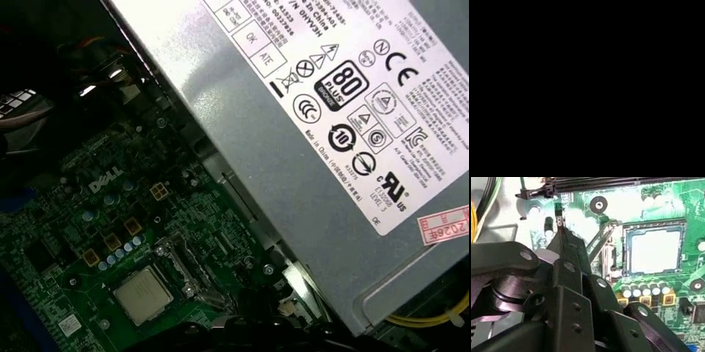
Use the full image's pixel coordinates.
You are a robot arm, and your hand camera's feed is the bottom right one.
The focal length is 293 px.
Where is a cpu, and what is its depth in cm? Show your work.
Location: (653, 249)
Opposite edges: (625, 249), (681, 247)
Size in pixels = sqrt((681 - 625)^2 + (249 - 247)^2) = 56 px
True size ≈ 4.0 cm
Depth = focal length * true size / size in pixels = 293 * 4.0 / 56 = 20.9 cm
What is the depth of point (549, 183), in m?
0.177
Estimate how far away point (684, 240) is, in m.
0.208
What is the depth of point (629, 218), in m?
0.201
